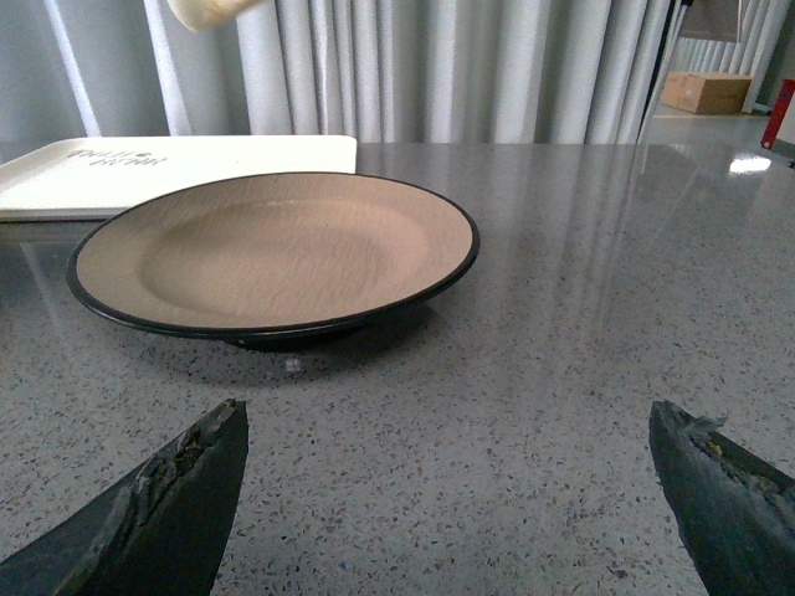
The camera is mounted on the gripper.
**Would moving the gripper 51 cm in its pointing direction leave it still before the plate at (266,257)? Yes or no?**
No.

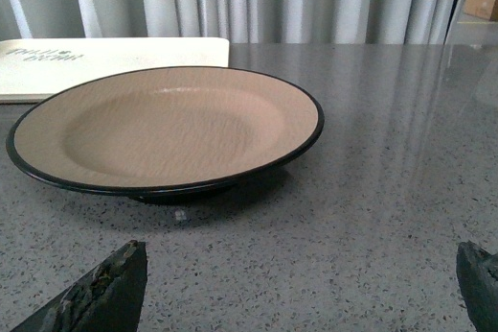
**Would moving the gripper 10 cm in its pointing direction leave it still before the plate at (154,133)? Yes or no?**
Yes.

